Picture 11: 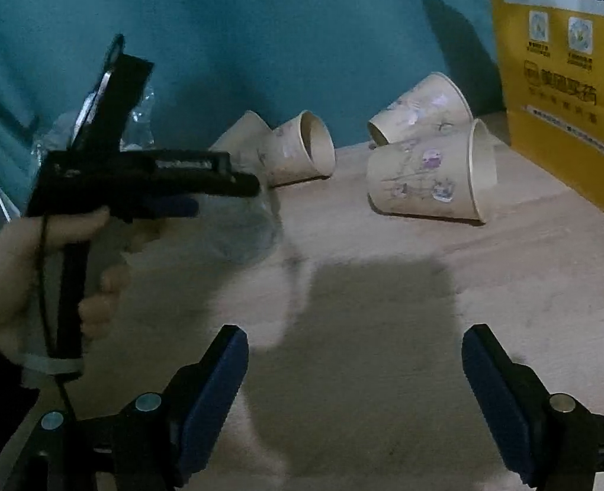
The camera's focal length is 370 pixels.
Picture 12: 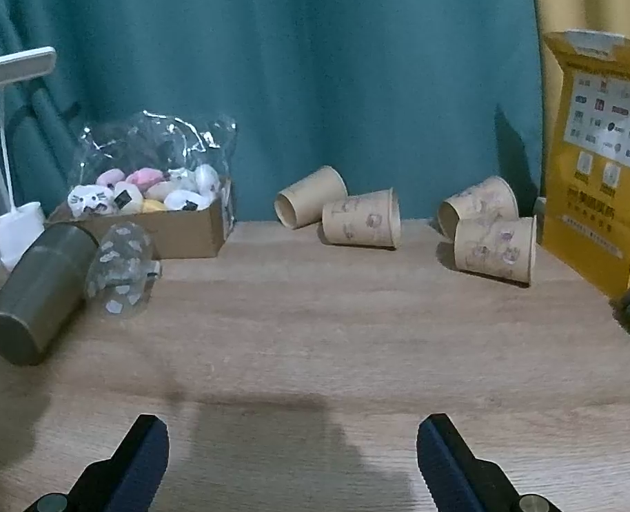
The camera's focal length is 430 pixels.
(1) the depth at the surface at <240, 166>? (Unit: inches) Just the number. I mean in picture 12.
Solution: 23.4
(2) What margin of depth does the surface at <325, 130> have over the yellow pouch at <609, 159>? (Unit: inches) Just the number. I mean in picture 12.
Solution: 8.6
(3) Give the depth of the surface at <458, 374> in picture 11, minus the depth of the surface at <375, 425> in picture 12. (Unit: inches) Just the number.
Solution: -4.0
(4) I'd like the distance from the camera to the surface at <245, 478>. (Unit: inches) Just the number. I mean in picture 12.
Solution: 9.3
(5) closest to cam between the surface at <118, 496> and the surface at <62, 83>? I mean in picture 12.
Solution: surface at <118, 496>
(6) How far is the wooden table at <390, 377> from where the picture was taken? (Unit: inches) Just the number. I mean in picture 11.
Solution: 7.3
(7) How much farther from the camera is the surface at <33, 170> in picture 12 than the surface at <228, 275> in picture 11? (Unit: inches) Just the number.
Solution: 10.0
